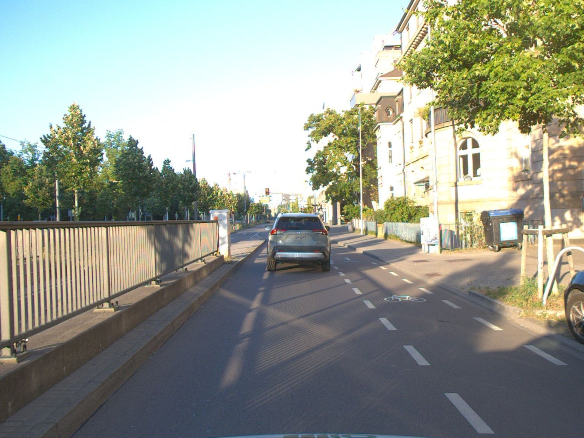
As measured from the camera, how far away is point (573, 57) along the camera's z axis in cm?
910

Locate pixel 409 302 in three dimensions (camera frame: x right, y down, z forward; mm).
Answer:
(2205, 1502, 11054)

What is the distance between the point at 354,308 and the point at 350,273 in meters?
6.77

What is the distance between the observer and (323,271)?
53.6 ft

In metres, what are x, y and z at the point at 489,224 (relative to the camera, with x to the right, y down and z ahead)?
(7.15, 0.19, 21.29)

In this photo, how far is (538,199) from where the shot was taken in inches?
891

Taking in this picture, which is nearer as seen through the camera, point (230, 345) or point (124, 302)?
point (230, 345)

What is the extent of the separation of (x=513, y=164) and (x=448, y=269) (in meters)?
10.6

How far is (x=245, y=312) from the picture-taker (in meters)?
9.97

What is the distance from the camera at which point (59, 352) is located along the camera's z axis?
4.99 metres

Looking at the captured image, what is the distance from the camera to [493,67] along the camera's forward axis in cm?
967

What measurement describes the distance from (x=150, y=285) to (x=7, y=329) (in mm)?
4771

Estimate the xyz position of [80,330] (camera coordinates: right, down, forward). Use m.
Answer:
(-2.09, 1.05, 5.87)

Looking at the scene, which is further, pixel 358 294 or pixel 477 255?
pixel 477 255

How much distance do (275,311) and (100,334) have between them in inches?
169

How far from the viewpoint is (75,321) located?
18.7 feet

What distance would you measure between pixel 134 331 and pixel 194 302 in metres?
2.70

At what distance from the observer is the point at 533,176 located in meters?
23.2

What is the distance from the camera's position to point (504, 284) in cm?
1265

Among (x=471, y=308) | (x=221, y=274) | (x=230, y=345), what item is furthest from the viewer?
(x=221, y=274)

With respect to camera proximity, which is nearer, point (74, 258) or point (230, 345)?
point (74, 258)

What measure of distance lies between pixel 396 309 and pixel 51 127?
68.4ft

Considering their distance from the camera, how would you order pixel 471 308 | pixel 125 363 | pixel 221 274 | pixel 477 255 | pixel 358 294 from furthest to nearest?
pixel 477 255, pixel 221 274, pixel 358 294, pixel 471 308, pixel 125 363
